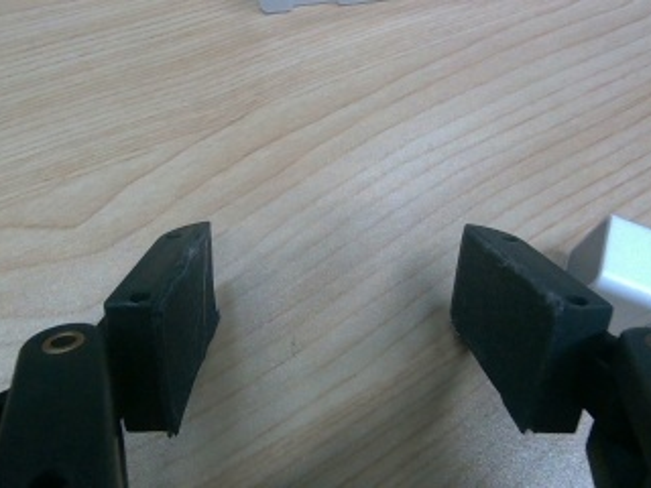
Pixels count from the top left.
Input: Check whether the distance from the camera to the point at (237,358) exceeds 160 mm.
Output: Nope.
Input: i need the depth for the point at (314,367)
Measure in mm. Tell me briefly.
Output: I'd estimate 101 mm.
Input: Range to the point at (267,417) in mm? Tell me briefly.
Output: Somewhere near 95 mm.
